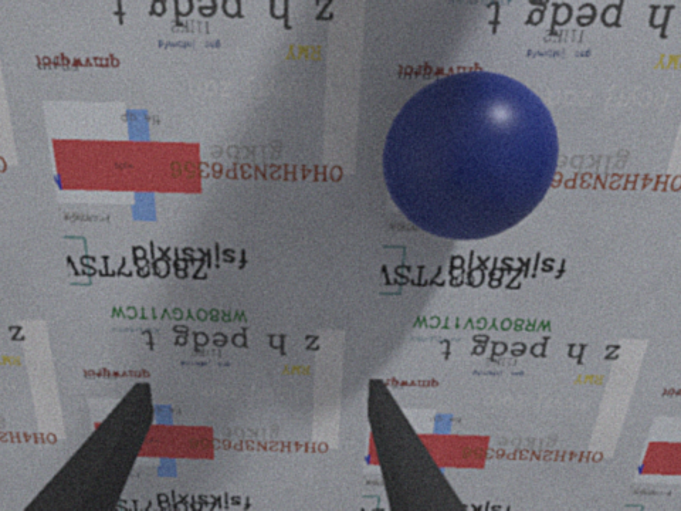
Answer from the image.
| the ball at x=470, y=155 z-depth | 15.9 cm |
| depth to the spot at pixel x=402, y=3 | 20.2 cm |
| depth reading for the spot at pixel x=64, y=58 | 19.8 cm |
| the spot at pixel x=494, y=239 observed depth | 23.9 cm |
